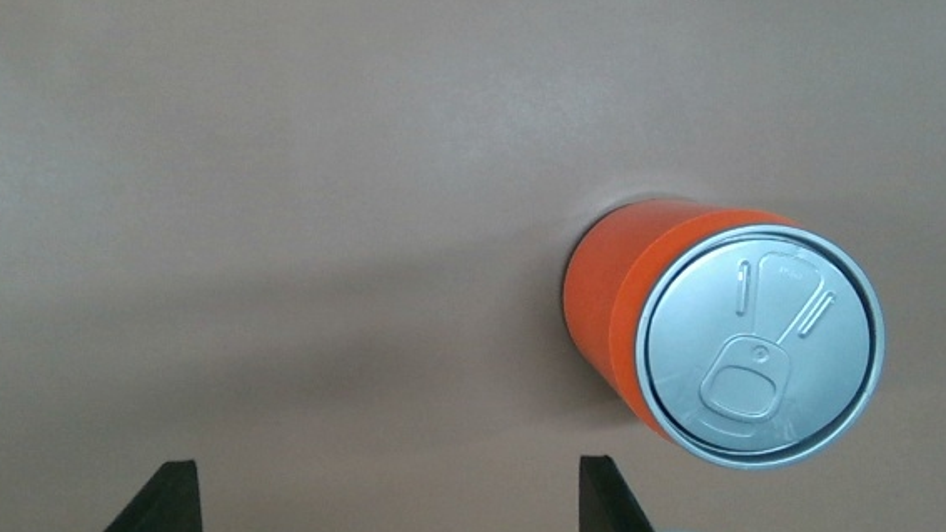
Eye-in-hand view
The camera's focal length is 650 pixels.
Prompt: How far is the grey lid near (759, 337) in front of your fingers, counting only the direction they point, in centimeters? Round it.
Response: 25cm

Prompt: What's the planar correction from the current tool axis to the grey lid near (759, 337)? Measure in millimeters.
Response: right by 228mm, then down by 39mm

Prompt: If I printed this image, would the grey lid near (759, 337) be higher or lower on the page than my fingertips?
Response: higher

